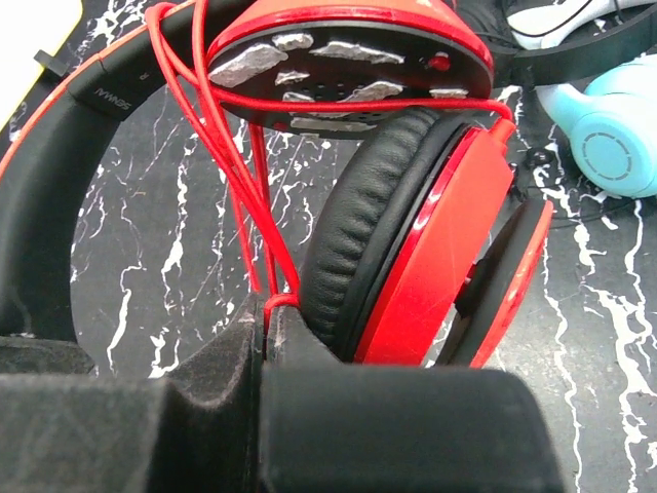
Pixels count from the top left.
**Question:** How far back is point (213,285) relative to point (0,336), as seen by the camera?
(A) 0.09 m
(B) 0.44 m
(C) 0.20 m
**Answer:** (C) 0.20 m

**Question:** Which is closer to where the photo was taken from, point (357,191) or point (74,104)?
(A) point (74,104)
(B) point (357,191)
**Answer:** (B) point (357,191)

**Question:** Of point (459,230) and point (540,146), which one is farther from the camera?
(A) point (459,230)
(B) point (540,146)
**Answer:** (B) point (540,146)

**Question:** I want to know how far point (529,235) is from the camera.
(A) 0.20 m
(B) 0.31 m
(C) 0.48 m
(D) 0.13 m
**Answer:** (D) 0.13 m

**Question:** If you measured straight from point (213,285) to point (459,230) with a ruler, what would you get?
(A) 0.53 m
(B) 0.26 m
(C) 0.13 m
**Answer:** (B) 0.26 m

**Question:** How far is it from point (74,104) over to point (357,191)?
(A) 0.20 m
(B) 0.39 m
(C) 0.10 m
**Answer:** (C) 0.10 m

